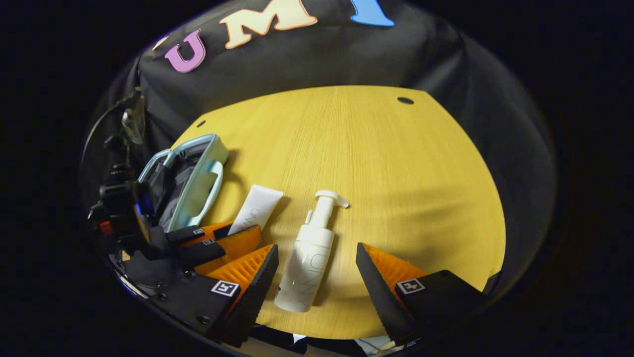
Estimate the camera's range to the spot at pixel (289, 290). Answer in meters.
roughly 0.138 meters
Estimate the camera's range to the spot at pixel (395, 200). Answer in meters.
roughly 0.221 meters
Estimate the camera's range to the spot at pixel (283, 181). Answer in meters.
roughly 0.285 meters
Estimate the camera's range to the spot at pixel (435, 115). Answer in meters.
roughly 0.331 meters
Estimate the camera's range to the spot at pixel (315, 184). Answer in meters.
roughly 0.267 meters
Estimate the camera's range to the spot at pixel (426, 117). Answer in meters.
roughly 0.328 meters
